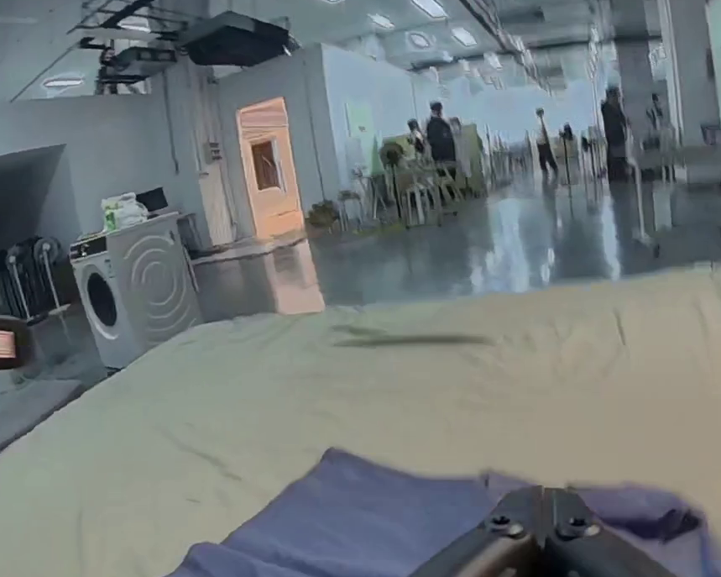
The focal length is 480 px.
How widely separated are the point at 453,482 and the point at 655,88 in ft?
23.87

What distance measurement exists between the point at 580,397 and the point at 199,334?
1244 mm

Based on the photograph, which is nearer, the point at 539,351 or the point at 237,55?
the point at 539,351

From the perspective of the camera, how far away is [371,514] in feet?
1.67

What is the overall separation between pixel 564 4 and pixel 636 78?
176.8 centimetres

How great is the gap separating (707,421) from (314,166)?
748.1 centimetres

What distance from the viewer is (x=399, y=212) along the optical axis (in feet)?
21.34

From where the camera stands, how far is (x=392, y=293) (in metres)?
3.42

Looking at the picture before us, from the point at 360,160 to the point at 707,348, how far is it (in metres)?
7.33

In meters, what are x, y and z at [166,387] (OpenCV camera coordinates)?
(-0.485, 0.228, 1.124)

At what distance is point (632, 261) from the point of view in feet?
8.99

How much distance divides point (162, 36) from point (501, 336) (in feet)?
25.91

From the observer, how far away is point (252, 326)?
1.47 metres

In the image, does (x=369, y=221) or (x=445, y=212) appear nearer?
(x=445, y=212)

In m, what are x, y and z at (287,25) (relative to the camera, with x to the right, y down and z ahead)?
(-1.481, -4.191, 7.227)

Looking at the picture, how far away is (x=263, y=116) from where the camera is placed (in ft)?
25.86

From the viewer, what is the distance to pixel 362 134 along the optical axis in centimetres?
763.4

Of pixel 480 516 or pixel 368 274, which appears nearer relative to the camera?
pixel 480 516

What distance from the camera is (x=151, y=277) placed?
287.1 centimetres

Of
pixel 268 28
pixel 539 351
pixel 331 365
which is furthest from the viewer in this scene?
pixel 268 28

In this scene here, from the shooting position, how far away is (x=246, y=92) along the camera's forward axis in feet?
25.50

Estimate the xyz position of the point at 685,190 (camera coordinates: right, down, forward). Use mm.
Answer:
(3802, -1240, 4691)

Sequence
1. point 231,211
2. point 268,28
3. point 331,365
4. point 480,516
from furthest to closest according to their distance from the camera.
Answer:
1. point 231,211
2. point 268,28
3. point 331,365
4. point 480,516
